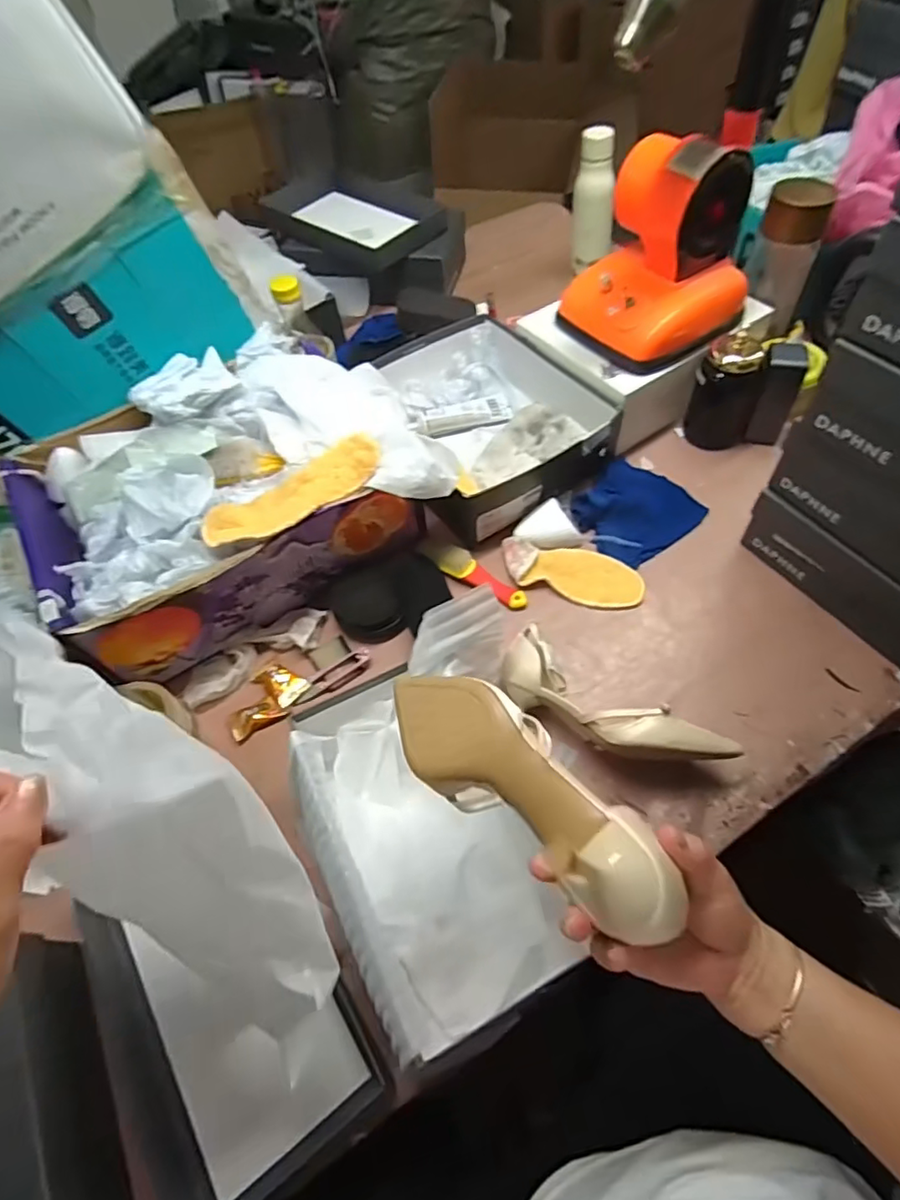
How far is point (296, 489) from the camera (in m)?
0.62
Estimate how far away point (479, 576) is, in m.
0.72
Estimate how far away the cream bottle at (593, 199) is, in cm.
98.3
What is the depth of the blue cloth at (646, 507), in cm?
77.2
